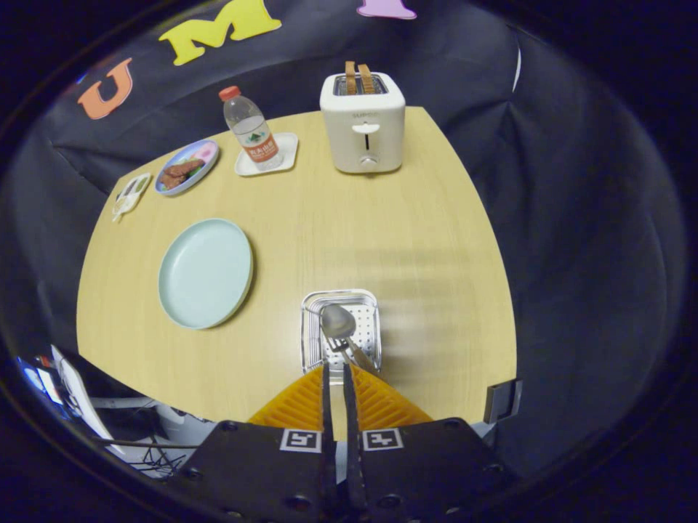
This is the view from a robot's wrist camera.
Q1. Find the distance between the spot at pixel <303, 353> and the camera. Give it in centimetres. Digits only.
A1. 29.0

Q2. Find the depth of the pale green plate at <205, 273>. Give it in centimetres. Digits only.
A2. 34.3

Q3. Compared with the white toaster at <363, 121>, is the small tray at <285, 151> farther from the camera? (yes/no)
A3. yes

